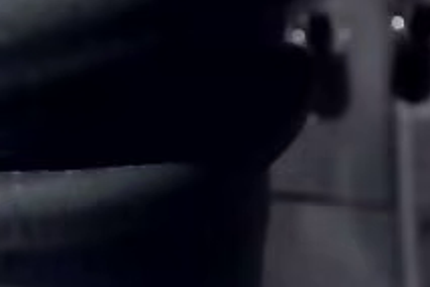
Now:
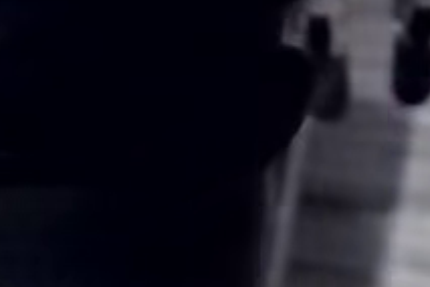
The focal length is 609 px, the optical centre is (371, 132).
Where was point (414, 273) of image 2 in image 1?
out of view
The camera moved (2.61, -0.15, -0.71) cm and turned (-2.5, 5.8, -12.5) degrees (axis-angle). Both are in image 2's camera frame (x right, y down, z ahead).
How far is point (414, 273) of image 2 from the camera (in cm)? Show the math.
Match in image 1: out of view, so can't triangulate
Estimated depth: about 60.4 cm
